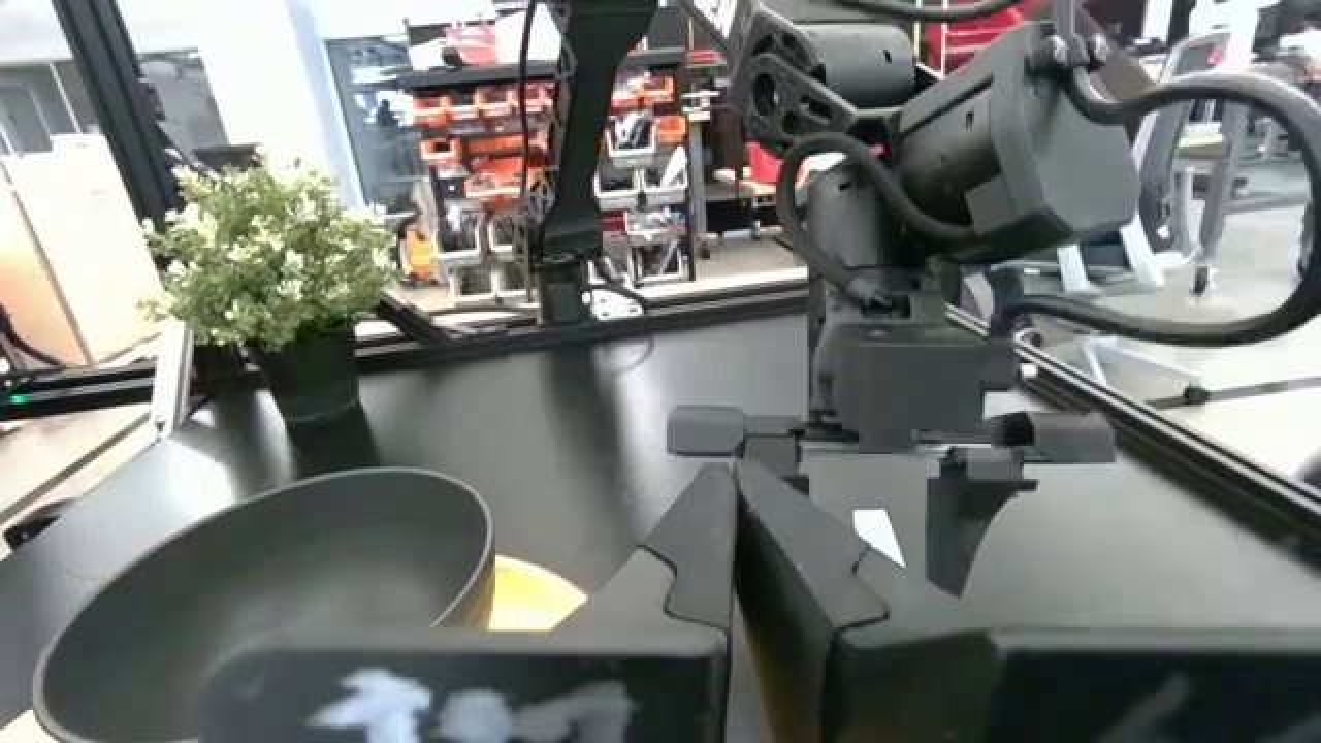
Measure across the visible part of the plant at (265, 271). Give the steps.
Actual span ≈ 13.5 cm
Edge pixels: (261, 345), (272, 166)
Span in the image = √((272 − 261)² + (345 − 166)²) = 179 px
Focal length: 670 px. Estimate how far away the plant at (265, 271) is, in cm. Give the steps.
Depth = focal length × actual span ÷ span in the image = 670 × 13.5 ÷ 179 = 50.5 cm
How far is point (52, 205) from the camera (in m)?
2.897
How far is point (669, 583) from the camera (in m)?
0.066
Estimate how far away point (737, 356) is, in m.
0.616
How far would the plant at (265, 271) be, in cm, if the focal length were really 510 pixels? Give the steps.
Depth = focal length × actual span ÷ span in the image = 510 × 13.5 ÷ 179 = 38.5 cm
